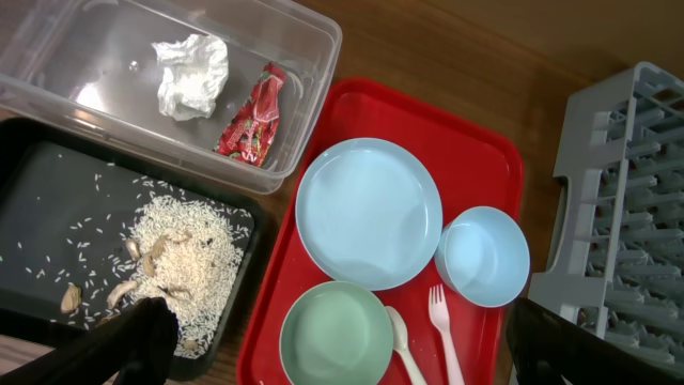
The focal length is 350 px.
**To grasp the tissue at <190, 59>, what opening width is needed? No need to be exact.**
0.07 meters

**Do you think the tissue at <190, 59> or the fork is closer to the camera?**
the tissue

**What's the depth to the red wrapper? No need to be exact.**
0.41 meters

